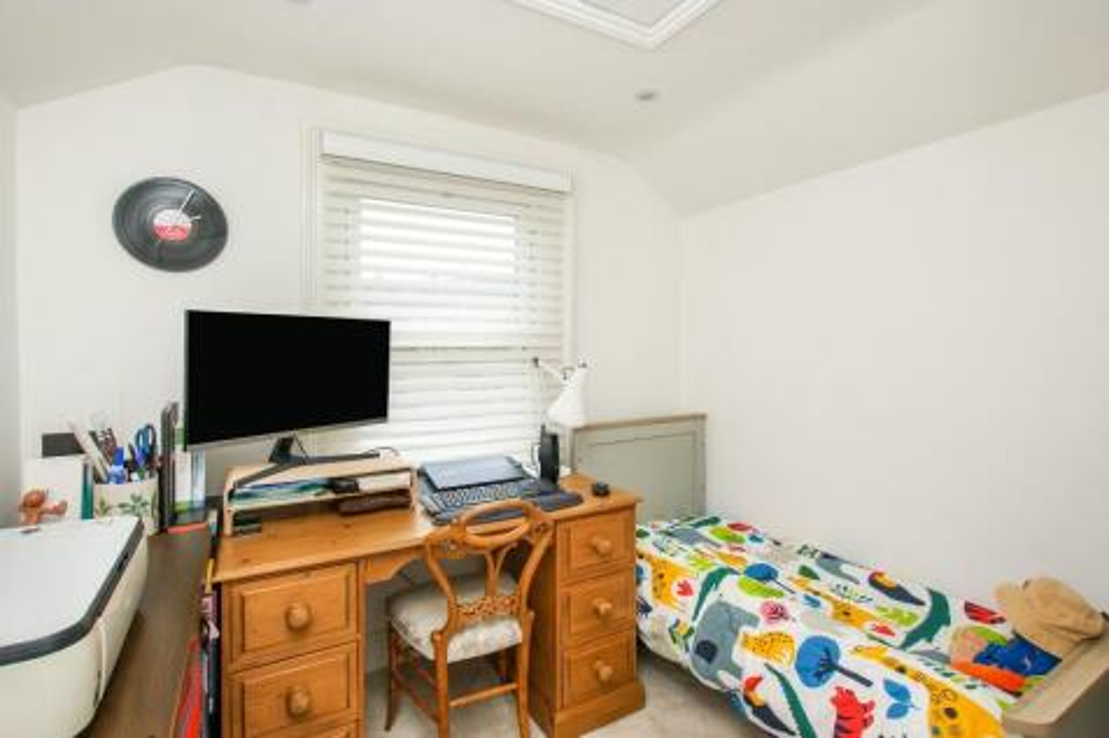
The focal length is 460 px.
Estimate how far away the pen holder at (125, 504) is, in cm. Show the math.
Opposite edges: (93, 504), (157, 504)
Actual size ~ 18.9 cm
Size in the image = 157 - 93 = 64 px
Distance from the camera = focal length * actual size / size in the image = 460 * 18.9 / 64 = 135.8 cm
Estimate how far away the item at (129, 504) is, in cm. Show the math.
Opposite edges: (93, 504), (157, 504)
Actual size ~ 18.9 cm
Size in the image = 157 - 93 = 64 px
Distance from the camera = focal length * actual size / size in the image = 460 * 18.9 / 64 = 135.8 cm
